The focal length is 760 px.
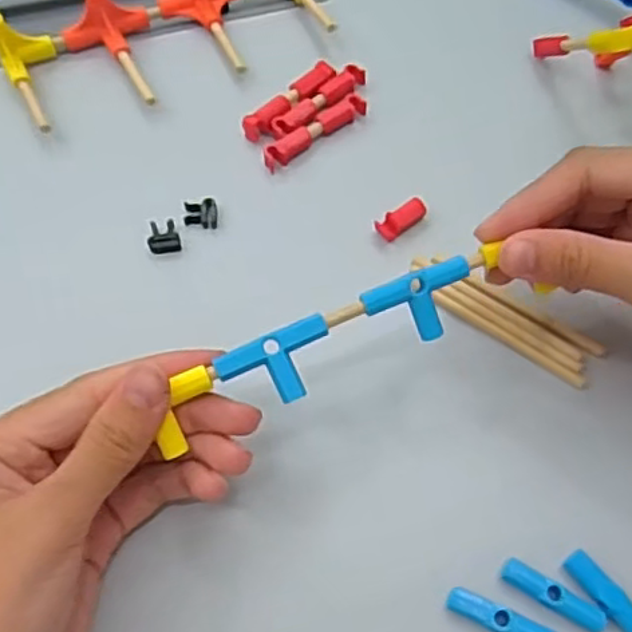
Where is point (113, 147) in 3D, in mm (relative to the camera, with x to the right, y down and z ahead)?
(-90, -76, 369)

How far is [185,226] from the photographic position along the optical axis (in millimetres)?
350

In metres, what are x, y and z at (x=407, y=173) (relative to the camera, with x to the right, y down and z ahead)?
(0.045, -0.068, 0.366)

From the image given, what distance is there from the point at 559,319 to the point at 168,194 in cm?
18.3

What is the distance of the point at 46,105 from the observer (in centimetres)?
37.9

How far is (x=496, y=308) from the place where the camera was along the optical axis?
0.327 m

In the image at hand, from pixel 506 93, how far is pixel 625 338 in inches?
5.95

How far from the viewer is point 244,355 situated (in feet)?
0.875

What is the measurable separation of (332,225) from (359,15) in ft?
0.437

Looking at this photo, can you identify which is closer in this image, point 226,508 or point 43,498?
point 43,498

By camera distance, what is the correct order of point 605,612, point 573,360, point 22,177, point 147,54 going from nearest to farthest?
point 605,612
point 573,360
point 22,177
point 147,54

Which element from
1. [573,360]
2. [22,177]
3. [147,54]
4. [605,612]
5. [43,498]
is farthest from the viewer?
[147,54]

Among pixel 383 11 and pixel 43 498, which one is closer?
pixel 43 498

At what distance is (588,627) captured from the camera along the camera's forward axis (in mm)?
263

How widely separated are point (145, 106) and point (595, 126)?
0.221m

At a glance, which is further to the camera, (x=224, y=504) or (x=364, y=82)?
(x=364, y=82)

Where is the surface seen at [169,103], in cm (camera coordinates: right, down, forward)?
(-6.7, -10.0, 38.2)

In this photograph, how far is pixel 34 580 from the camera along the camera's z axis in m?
0.223

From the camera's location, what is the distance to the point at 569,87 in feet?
1.283

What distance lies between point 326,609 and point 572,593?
9.1cm

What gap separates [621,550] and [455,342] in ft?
0.353

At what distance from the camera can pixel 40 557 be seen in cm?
22.4

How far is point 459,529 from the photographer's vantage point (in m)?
0.285
